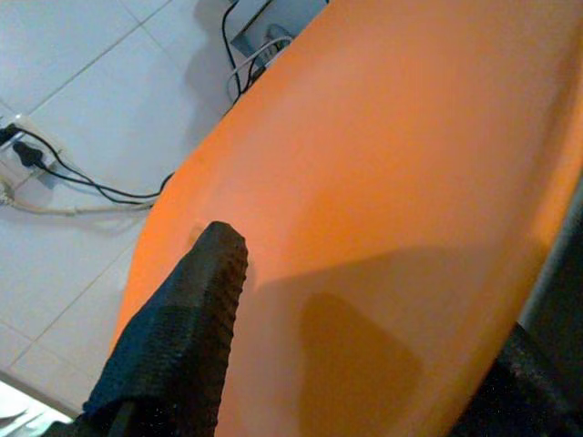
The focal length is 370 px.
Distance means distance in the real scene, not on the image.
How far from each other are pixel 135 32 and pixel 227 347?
79.9 cm

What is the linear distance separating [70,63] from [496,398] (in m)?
0.795

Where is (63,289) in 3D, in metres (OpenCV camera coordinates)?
(-0.400, 0.133, 0.644)

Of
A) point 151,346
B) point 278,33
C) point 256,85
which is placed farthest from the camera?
point 278,33

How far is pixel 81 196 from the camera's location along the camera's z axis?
63.8 centimetres

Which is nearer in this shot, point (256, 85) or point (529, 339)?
point (529, 339)

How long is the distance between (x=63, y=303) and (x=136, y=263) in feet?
1.810

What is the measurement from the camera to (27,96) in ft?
2.026

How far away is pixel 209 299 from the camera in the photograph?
0.069m

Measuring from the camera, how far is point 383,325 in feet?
0.262

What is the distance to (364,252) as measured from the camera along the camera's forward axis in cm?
10.0

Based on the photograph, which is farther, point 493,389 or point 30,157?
point 30,157

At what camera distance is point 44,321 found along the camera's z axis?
2.090ft

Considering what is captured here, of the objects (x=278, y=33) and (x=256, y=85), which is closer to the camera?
(x=256, y=85)

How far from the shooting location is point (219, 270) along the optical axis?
3.03 inches

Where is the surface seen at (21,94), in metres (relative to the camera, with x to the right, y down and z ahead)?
(-0.450, -0.201, 0.612)

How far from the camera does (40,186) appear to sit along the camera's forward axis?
1.966 feet

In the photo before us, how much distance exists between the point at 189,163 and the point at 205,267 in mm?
176

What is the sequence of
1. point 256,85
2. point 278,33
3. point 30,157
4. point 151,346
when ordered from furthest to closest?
point 278,33
point 30,157
point 256,85
point 151,346

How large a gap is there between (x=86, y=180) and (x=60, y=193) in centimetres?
4.5

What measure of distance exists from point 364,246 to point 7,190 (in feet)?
2.146

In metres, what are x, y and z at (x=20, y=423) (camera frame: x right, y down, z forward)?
(-0.446, 0.349, 0.608)

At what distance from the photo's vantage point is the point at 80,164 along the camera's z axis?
2.179 ft
